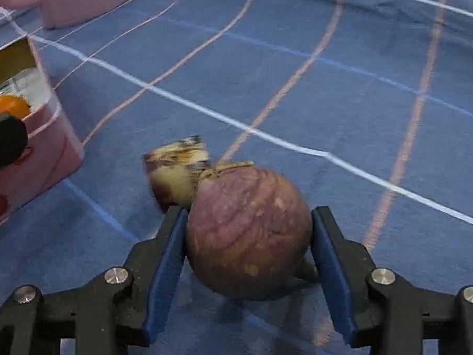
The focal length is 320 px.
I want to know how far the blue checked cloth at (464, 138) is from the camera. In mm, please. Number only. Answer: 174
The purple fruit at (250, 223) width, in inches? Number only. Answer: 1.6
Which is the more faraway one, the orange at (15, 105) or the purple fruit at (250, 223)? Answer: orange
